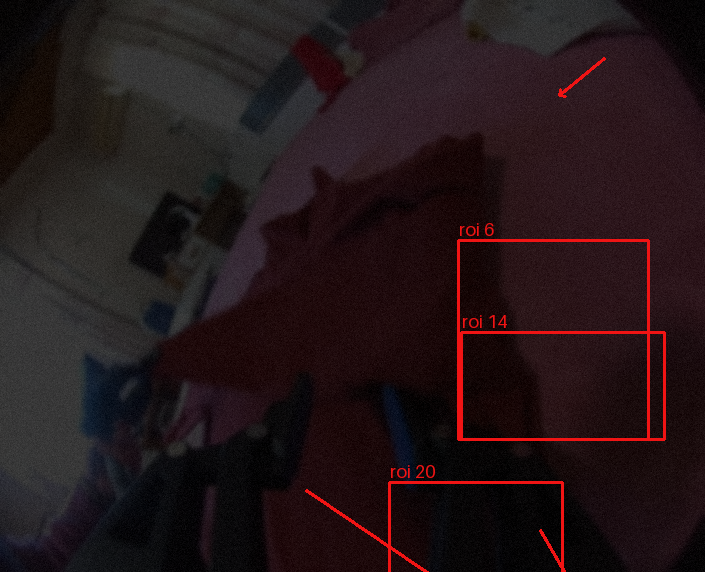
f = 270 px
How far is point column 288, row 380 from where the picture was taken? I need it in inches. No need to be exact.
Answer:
~7 inches.
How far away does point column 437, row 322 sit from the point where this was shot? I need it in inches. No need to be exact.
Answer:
~4 inches.
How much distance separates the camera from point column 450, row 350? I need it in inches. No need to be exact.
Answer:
~4 inches.
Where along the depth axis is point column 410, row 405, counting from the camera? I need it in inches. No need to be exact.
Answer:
~4 inches.
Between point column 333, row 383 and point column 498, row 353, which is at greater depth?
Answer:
Point column 333, row 383.
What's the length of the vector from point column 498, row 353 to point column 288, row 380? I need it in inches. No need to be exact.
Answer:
~5 inches.
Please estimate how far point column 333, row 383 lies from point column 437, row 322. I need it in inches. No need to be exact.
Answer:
~3 inches.
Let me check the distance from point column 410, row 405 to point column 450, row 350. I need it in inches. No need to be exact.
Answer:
~1 inch.
